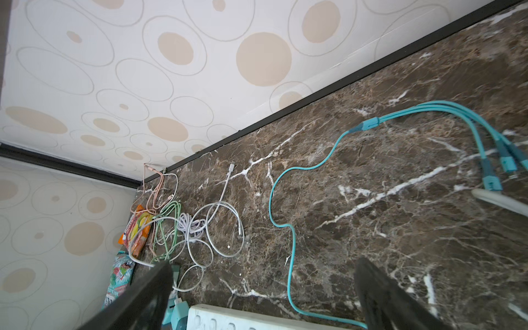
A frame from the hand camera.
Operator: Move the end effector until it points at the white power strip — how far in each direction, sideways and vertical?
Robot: left 0.093m, down 0.275m
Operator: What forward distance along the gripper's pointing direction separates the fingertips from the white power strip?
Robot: 0.109m
